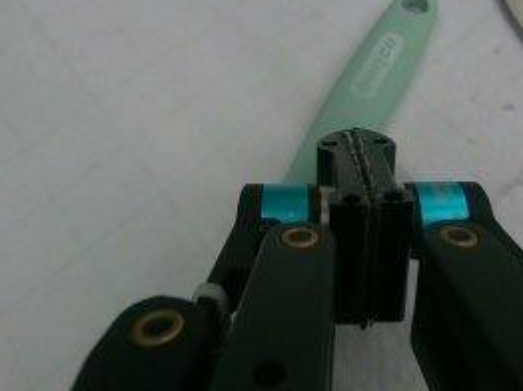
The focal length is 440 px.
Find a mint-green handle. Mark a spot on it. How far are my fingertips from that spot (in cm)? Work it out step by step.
Where the fingertips would meet: pixel (341, 176), depth ≈ 11.2 cm
Mint-green handle: pixel (376, 76), depth ≈ 12.3 cm
Forward = object depth − fingertip depth = 12.3 − 11.2 = 1.1 cm
Right of the fingertips ≈ 1.1 cm
Down from the fingertips ≈ -2.8 cm
Total distance = √(forward² + right² + down²) = √(1.1² + 1.1² + (-2.8)²) = 3.2 cm
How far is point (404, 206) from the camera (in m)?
0.075
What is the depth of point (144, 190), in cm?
11.6
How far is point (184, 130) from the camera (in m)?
0.124
